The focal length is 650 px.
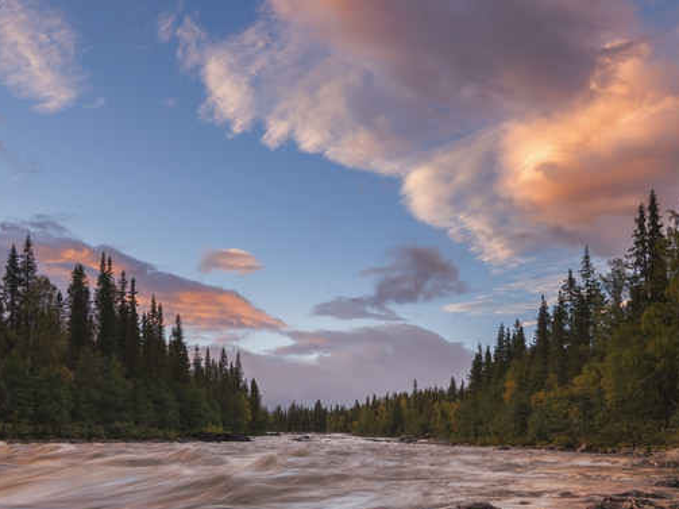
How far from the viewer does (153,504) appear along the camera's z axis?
1642cm

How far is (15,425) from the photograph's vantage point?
67.1 m

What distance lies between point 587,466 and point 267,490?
19026 millimetres

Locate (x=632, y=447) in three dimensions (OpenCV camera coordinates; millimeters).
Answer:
(23222, 15268, 48594)

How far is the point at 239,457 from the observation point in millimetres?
32917

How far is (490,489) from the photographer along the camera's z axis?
19.3 metres

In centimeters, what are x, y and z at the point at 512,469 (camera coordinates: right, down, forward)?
(812, 1001, 2916)

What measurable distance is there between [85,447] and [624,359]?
40.4 m

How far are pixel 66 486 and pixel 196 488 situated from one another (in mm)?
4430

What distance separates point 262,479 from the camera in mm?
20737

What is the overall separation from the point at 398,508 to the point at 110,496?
8318mm

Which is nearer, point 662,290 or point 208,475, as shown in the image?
point 208,475

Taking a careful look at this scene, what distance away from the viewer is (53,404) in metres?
75.7

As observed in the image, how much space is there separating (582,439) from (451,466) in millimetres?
33024

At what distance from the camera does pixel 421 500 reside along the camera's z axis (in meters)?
16.8

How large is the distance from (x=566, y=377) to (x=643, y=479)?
55.9 m

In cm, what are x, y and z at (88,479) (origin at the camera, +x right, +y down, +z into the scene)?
(-797, 731, 2159)

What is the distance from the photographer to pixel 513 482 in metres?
21.7

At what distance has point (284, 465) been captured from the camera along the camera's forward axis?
26.8 m
